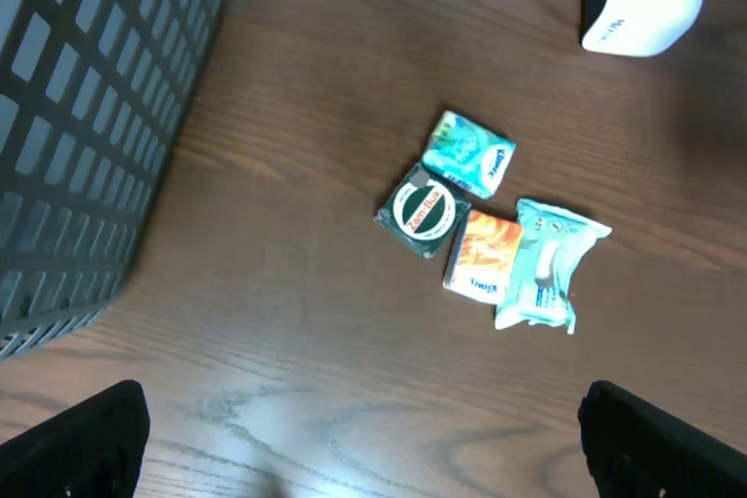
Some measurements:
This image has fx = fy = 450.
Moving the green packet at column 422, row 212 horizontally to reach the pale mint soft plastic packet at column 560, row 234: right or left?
Right.

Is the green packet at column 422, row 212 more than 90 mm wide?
Nope.

